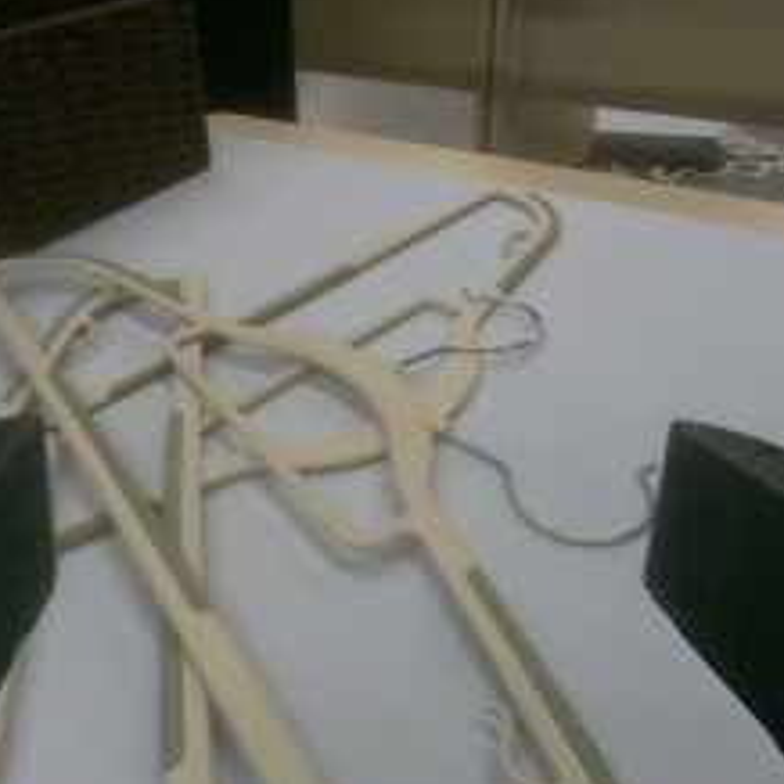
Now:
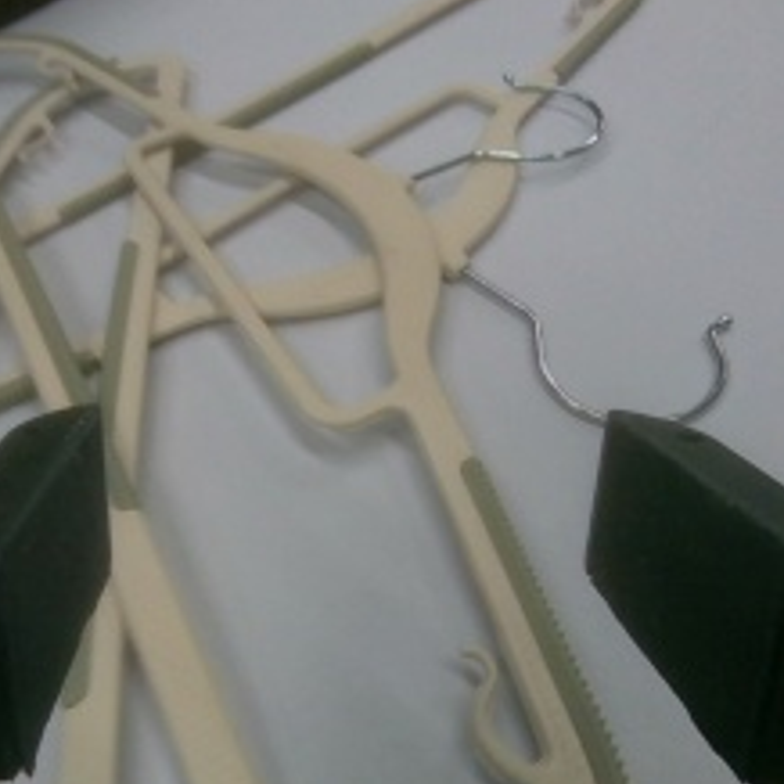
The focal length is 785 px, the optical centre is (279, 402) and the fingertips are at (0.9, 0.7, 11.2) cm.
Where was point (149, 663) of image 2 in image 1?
[237, 729]
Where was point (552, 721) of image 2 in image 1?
[560, 755]
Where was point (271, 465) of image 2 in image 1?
[313, 580]
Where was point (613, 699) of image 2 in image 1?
[605, 736]
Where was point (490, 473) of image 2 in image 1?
[489, 577]
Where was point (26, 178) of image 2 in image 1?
[74, 364]
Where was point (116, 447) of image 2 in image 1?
[187, 566]
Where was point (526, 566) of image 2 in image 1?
[527, 643]
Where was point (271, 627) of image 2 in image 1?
[329, 700]
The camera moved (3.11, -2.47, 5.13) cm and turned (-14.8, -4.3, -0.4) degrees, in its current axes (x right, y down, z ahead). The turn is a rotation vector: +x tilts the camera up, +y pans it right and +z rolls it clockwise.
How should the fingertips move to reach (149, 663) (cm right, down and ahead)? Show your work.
Match in image 1: (237, 729)
Lens distortion: small
Corrected for the turn = (237, 729) rotated by (14.8, 4.3, 0.4) degrees = (296, 509)
Parallax in y = 509 - 663 = -154 px
Pixels from centre = 509 - 402 = 107 px
Depth = (focal length × move down - pixels from centre × move ahead) / parallax = (785 × (-2.47) - 107 × 5.13) / (-154) = (-1938.95 - 548.91) / (-154) = -2487.86 / (-154) = 16.2 cm
Right of the camera = (x - centre x) × depth / focal length = (149 - 279) × 16.2 / 785 = -2.7 cm
Down from the camera = (y - centre y) × depth / focal length = (663 - 402) × 16.2 / 785 = 5.4 cm
Offset = (right, down, depth) - fingertips = (-2.7, 5.4, 16.2) - (0.9, 0.7, 11.2) = (-3.6, 4.7, 5.0) cm
Between the fingers? no
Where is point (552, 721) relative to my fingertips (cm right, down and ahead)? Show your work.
Match in image 1: (560, 755)
Lens distortion: small
Corrected for the turn = (560, 755) rotated by (14.8, 4.3, 0.4) degrees = (602, 541)
Parallax in y = 541 - 721 = -180 px
Pixels from centre = 541 - 402 = 139 px
Depth = (focal length × move down - pixels from centre × move ahead) / parallax = (785 × (-2.47) - 139 × 5.13) / (-180) = (-1938.95 - 713.07) / (-180) = -2652.02 / (-180) = 14.7 cm
Right of the camera = (x - centre x) × depth / focal length = (552 - 279) × 14.7 / 785 = 5.1 cm
Down from the camera = (y - centre y) × depth / focal length = (721 - 402) × 14.7 / 785 = 6.0 cm
Offset = (right, down, depth) - fingertips = (5.1, 6.0, 14.7) - (0.9, 0.7, 11.2) = (4.2, 5.3, 3.5) cm
Between the fingers? no
